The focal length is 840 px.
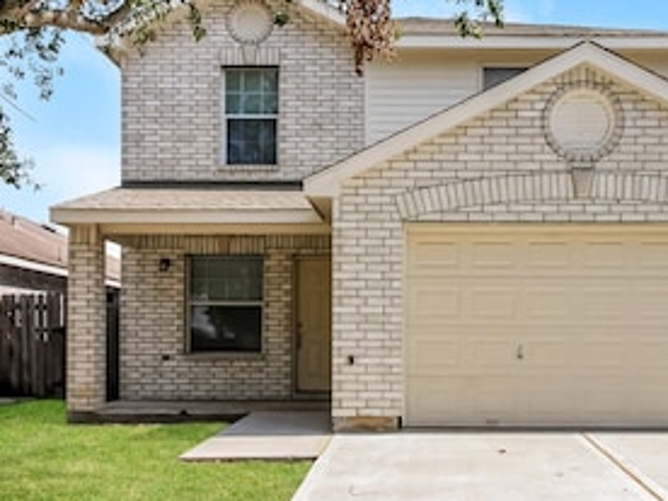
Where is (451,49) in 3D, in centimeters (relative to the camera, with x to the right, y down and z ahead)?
(189, -322, 1327)

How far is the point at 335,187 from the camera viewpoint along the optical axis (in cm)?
996

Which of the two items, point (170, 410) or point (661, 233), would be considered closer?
point (661, 233)

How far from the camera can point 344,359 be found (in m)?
9.89

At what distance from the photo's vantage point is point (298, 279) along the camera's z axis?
1332 cm

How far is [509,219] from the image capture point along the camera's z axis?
382 inches

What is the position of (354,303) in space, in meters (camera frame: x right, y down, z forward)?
(0.26, 0.62, 9.90)

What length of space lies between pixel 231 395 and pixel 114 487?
5861 mm

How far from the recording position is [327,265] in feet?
43.5

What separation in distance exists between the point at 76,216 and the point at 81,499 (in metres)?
5.44

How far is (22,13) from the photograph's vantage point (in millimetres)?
7379

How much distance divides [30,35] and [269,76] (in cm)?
443

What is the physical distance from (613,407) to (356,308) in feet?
10.8

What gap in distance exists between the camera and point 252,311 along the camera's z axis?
13430 millimetres

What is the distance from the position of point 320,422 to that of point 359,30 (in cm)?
495

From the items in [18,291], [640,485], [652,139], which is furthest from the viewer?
[18,291]

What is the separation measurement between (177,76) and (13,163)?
14.0 feet

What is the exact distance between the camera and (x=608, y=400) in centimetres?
983

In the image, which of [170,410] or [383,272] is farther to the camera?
[170,410]

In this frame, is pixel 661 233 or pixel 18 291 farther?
pixel 18 291

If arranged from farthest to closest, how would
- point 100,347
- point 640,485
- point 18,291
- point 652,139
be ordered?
point 18,291 → point 100,347 → point 652,139 → point 640,485

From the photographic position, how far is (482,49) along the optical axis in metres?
13.2

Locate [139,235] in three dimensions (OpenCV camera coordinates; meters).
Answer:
(-2.99, -0.23, 13.34)
